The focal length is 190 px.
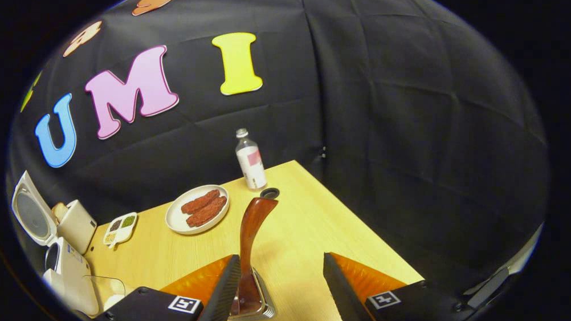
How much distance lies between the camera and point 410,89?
443 mm

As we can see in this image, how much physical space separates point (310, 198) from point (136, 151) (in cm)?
63.8

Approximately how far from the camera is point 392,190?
630 mm

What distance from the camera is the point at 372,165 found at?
2.236ft

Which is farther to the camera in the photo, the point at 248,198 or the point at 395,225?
the point at 395,225

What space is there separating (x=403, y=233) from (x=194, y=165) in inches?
36.63

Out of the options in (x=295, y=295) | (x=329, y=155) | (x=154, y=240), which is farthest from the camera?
(x=329, y=155)

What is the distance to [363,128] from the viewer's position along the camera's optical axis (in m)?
0.66

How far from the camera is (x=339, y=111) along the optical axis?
2.374 feet

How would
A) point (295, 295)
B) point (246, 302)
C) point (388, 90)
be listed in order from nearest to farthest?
1. point (246, 302)
2. point (295, 295)
3. point (388, 90)

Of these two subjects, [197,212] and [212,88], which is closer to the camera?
[197,212]

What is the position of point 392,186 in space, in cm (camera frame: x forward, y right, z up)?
(62.6, 42.6, -10.4)

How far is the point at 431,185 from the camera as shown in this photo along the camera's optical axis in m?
0.48

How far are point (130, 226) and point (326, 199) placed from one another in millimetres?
617

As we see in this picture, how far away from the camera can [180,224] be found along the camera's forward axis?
0.40 m

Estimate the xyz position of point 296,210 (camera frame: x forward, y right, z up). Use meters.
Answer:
(0.401, 0.025, -0.129)

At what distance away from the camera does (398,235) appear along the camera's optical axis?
0.64 metres

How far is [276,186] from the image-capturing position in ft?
1.68

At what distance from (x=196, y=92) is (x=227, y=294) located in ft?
2.15

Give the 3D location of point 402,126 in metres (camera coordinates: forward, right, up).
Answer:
(0.523, 0.399, 0.140)

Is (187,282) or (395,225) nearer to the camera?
(187,282)

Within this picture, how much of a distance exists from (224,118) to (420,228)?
0.91 metres
